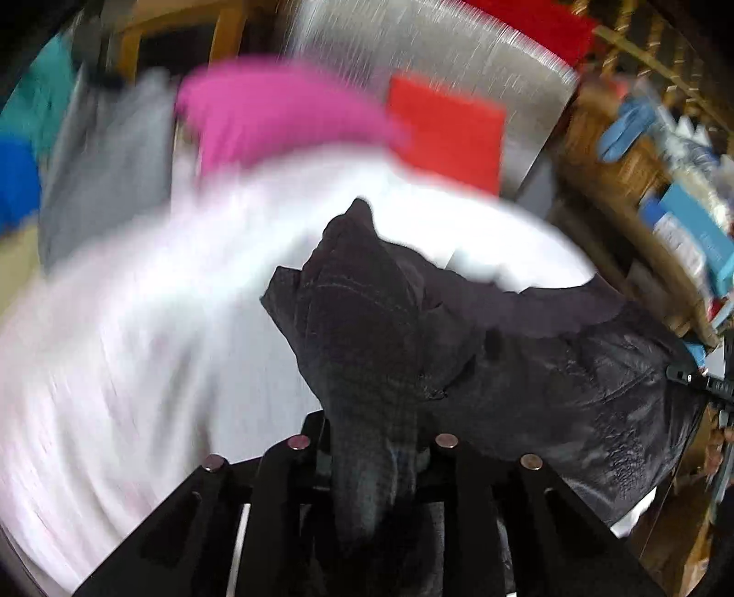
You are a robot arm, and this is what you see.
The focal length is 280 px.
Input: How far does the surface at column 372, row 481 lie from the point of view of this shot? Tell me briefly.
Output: 6.5 centimetres from the camera.
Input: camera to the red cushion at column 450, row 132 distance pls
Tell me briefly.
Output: Depth: 65.9 centimetres.
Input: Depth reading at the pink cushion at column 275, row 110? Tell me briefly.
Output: Roughly 29.8 centimetres from the viewpoint.
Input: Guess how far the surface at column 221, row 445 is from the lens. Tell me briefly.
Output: Depth: 16.3 centimetres.
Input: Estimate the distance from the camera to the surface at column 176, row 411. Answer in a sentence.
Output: The depth is 17.3 centimetres.
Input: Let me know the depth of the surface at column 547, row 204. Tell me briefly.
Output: 96.3 centimetres from the camera.
